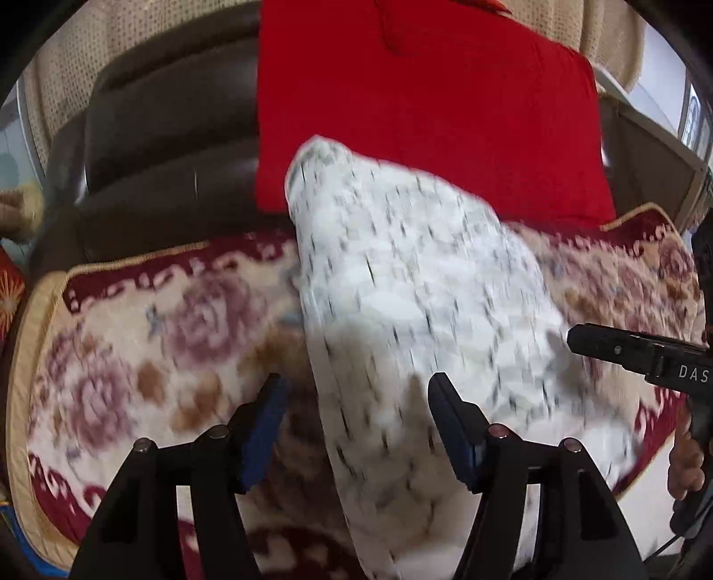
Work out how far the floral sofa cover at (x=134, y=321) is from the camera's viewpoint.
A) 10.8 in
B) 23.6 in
A)
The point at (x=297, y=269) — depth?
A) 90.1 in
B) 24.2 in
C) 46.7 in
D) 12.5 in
D)
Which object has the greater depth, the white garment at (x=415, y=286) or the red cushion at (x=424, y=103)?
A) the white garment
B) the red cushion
B)
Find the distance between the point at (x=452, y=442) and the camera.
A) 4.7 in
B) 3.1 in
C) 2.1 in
B)
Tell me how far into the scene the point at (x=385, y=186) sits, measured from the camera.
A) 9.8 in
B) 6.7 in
A)
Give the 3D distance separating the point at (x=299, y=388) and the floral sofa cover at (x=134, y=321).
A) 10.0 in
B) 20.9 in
A)
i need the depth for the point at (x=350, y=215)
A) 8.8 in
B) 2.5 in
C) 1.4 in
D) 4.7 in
A)
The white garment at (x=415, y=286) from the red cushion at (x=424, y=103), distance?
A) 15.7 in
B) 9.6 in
A)
